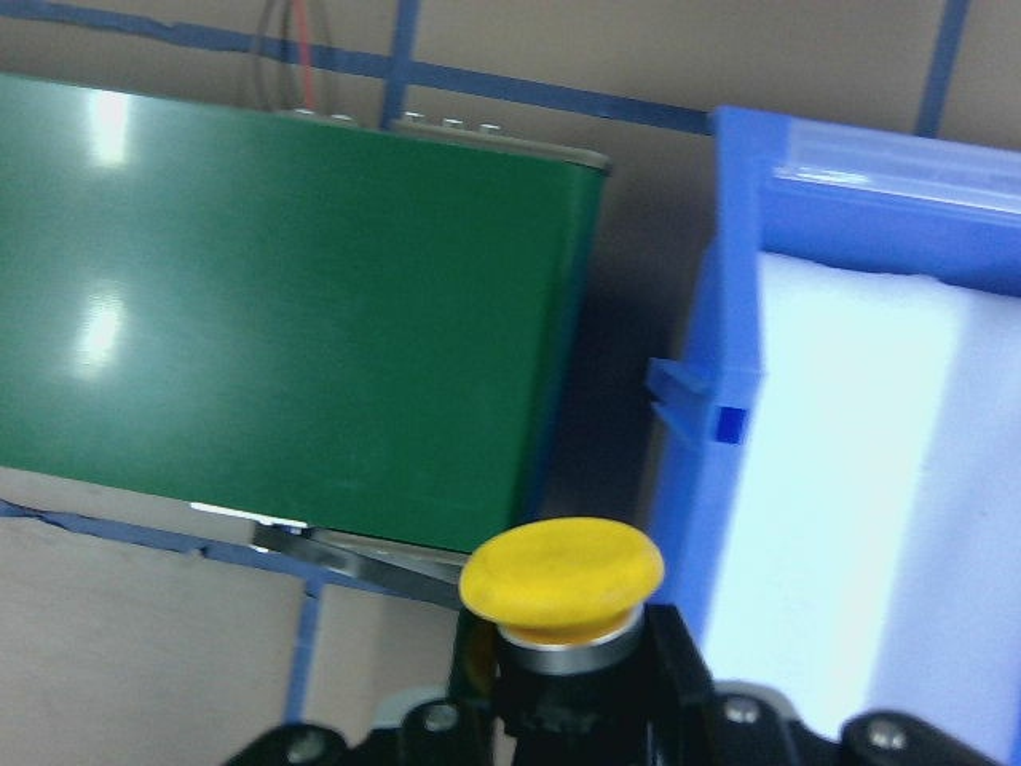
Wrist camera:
Using a camera frame where z increases straight out from the lens, is the z value of the foam at <870, 567> larger than that of the yellow button at <562, 581>? Format: JSON
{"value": "yes"}
Switching sharp focus from the yellow button at <562, 581> to the foam at <870, 567>, should the focus distance move farther or nearer? Format: JSON
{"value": "farther"}
To check whether a tray fits between them, you run a ruler from the foam at <870, 567> toward the yellow button at <562, 581>. Which way in the picture does it point, right or left? Format: JSON
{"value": "left"}
Would a rightward swipe starting at the yellow button at <562, 581>, as seen by the camera, head toward the foam at <870, 567>? Format: JSON
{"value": "yes"}
